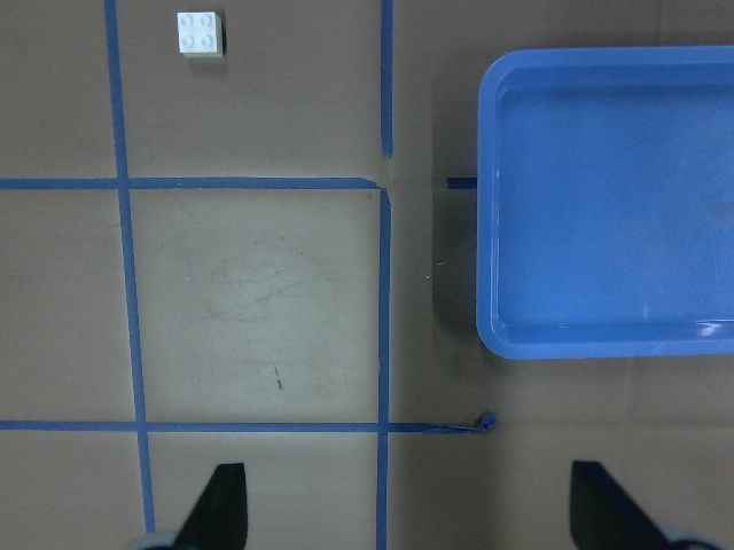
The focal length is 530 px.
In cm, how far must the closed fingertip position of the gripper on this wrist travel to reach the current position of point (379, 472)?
40.4

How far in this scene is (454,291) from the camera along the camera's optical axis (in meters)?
0.505

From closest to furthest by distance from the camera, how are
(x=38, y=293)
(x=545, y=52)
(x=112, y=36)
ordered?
(x=545, y=52), (x=112, y=36), (x=38, y=293)

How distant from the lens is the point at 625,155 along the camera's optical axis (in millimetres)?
481

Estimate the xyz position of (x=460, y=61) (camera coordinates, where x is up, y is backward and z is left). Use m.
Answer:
(0.191, -0.469, -0.080)

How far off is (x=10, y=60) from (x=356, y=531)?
554 millimetres

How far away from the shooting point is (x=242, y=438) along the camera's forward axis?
0.533 metres

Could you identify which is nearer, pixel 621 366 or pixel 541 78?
pixel 541 78

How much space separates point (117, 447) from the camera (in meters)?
0.535

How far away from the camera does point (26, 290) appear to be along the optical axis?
50.6cm

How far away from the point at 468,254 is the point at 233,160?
0.766 ft

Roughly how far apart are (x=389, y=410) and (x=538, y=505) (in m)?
0.185

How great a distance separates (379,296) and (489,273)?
4.16 inches

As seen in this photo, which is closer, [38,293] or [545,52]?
[545,52]

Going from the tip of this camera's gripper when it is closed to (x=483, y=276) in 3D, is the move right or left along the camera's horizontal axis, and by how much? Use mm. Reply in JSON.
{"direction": "right", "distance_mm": 88}

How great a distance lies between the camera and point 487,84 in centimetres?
44.2

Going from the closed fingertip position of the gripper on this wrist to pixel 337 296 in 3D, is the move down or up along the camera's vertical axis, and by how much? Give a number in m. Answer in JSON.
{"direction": "up", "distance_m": 0.039}

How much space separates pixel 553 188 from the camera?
487mm

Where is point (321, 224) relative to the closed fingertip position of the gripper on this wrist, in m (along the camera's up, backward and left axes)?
(0.107, -0.334, 0.057)

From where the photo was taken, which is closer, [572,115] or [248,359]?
[572,115]

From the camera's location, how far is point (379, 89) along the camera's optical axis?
474 millimetres

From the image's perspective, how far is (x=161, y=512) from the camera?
0.547 m

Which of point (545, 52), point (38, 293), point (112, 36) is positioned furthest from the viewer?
point (38, 293)

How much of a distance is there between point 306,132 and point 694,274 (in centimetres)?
38.5

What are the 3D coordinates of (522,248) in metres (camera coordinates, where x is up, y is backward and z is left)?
(0.027, -0.497, -0.142)

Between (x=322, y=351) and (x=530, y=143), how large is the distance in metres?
0.273

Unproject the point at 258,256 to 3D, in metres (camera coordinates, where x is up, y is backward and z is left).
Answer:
(0.020, -0.500, 0.105)
